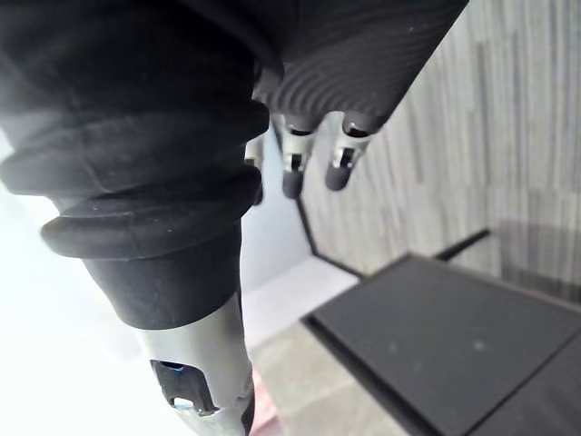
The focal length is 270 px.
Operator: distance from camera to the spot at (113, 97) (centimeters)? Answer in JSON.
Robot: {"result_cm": 4.0}
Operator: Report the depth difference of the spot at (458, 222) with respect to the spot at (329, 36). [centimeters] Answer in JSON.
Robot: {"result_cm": 74.2}
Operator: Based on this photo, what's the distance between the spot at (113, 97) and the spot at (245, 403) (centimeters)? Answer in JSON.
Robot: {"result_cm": 8.6}
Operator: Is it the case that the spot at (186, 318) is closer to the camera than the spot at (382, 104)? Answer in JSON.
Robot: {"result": true}
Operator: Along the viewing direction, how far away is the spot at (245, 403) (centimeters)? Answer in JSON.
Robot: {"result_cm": 8.4}
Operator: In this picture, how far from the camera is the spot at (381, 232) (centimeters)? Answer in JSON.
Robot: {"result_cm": 112.6}
